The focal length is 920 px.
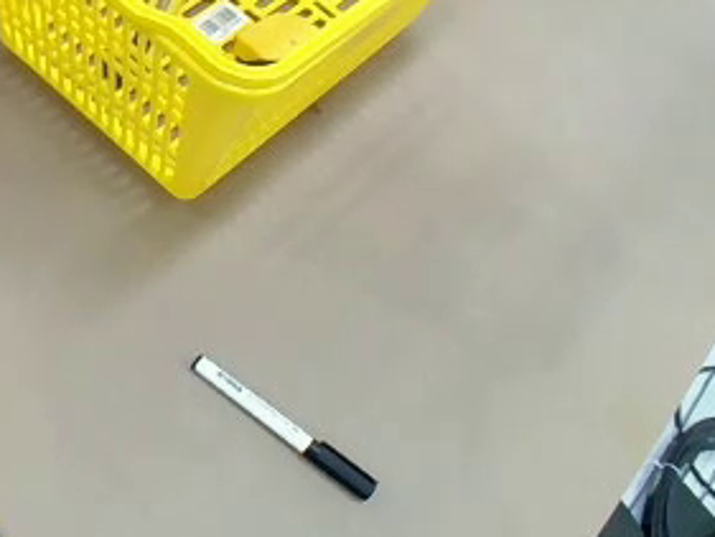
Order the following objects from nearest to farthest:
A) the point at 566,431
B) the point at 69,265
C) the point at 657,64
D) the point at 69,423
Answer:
the point at 69,423 → the point at 69,265 → the point at 566,431 → the point at 657,64

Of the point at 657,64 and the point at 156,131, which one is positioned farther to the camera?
the point at 657,64

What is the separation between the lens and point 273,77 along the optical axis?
0.441m

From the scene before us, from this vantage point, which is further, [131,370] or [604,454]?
[604,454]

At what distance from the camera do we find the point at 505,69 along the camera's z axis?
769mm

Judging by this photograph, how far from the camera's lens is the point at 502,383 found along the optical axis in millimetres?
634

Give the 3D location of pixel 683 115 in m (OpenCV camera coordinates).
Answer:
(0.310, -0.148, 0.832)

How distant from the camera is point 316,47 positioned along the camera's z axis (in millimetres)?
460

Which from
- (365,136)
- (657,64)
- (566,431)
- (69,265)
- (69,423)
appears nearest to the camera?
(69,423)

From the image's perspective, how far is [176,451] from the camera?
20.98 inches

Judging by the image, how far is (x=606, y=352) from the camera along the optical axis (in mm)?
678

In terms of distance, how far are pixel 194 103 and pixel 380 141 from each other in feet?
0.777

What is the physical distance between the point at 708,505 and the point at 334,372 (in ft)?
1.509

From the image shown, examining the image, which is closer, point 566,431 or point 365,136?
point 566,431

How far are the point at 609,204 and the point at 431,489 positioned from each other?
0.300 metres

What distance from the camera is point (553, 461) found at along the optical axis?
62.2 cm

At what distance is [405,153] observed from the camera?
69.0cm

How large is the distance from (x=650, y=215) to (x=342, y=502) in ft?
1.241

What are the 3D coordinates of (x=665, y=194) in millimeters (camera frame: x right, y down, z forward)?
(269, -68, 775)

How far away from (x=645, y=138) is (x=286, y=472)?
457 mm

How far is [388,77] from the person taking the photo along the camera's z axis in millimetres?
718

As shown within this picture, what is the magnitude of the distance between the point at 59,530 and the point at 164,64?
26.6 cm

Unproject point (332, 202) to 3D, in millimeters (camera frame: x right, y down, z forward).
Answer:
(-17, -47, 648)
